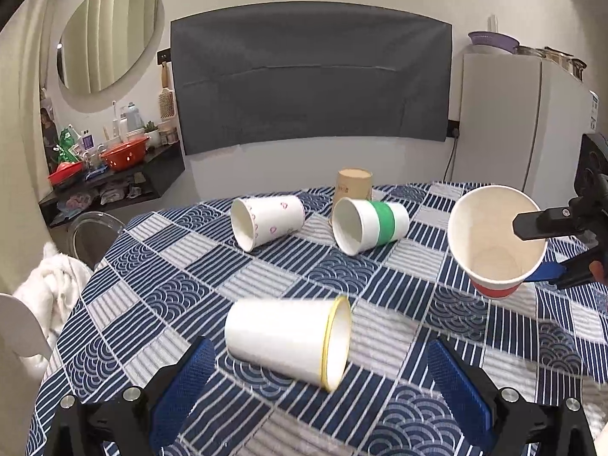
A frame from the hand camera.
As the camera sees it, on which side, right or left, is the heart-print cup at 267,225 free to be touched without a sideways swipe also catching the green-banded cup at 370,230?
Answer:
left
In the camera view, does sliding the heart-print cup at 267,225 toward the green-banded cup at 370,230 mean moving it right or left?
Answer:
right
